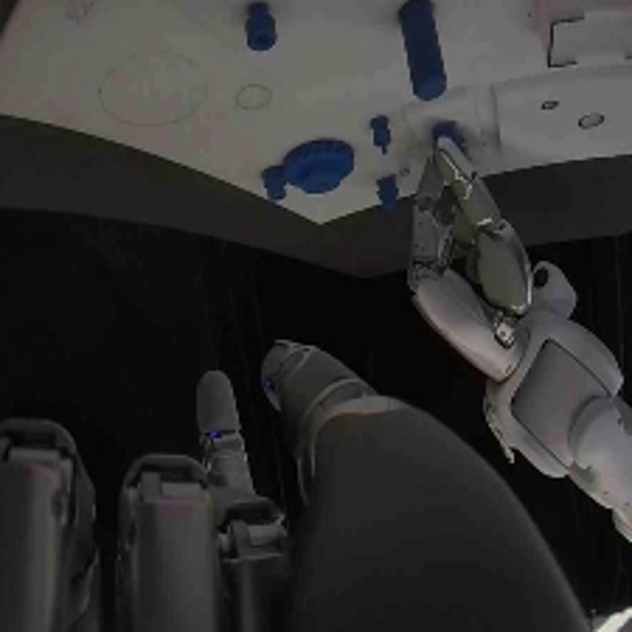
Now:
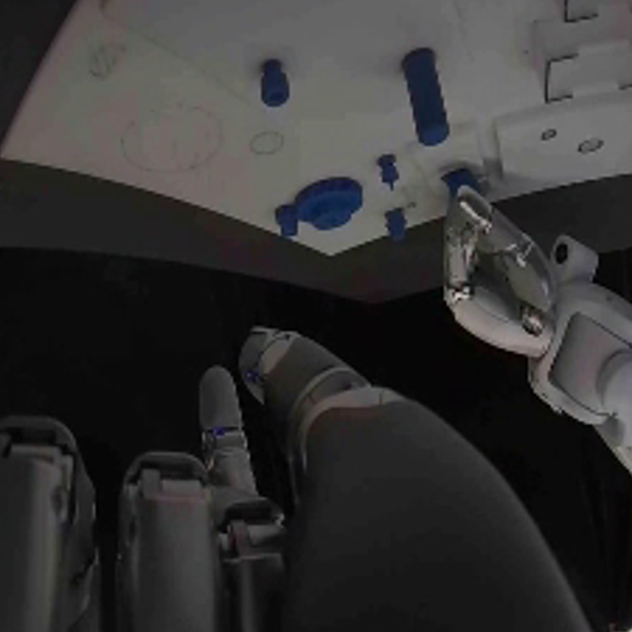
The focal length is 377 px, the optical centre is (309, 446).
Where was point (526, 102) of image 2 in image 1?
[528, 68]
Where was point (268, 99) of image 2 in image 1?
[253, 44]
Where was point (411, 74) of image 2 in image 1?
[408, 26]
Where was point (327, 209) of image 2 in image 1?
[316, 172]
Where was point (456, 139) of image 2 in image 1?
[453, 102]
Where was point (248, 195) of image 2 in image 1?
[233, 154]
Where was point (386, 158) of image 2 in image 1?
[379, 120]
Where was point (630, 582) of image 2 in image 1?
[614, 568]
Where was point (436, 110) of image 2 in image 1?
[434, 66]
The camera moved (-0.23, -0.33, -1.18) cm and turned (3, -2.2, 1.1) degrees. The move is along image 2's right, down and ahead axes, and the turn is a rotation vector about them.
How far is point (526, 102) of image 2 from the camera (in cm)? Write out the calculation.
Match in image 1: (528, 68)
Lens distortion: too large to triangulate
Estimated depth ≈ 19.0 cm
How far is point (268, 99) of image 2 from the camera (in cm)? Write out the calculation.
Match in image 1: (253, 44)
Lens distortion: too large to triangulate
Estimated depth ≈ 14.1 cm
